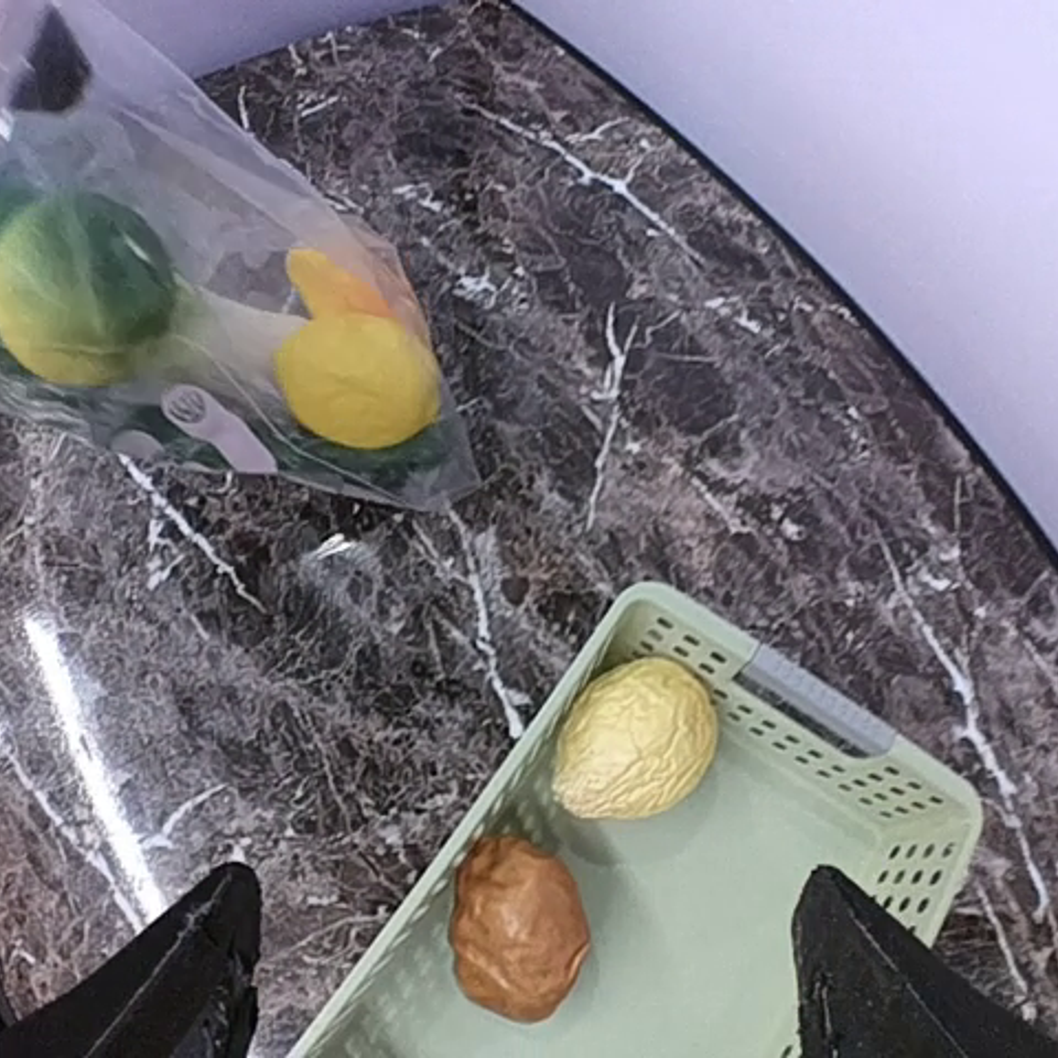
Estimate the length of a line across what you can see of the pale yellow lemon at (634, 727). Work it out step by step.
Physical size ≈ 7.2 cm
Edge pixels: (634, 660), (634, 818)
Size in pixels = 818 - 660 = 158 px
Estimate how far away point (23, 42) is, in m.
0.139
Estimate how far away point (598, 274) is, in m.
0.510
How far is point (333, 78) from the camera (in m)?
0.599
